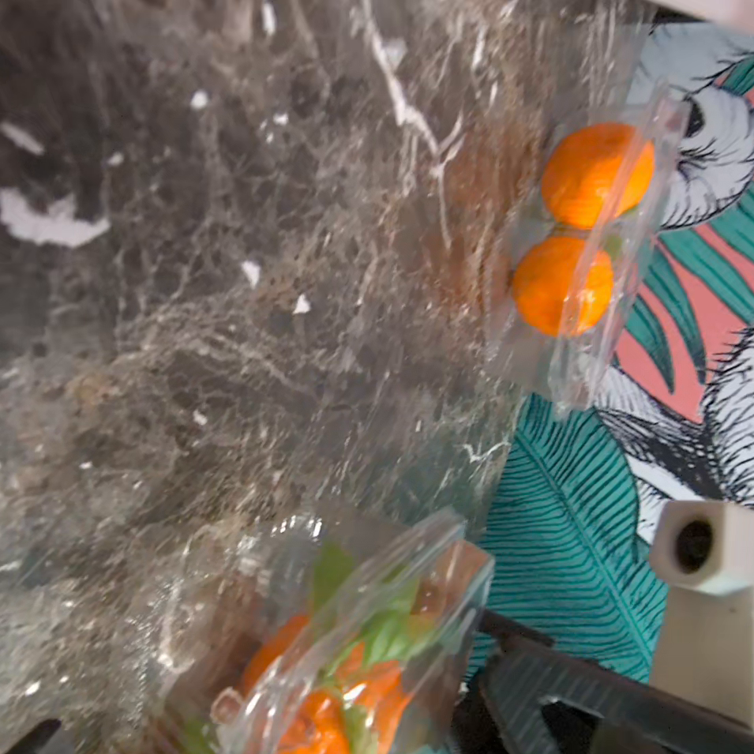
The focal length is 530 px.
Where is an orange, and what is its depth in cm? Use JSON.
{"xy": [542, 275], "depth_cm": 34.3}
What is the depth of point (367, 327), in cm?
21.3
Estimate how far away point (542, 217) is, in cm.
34.9
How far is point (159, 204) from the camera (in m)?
0.115
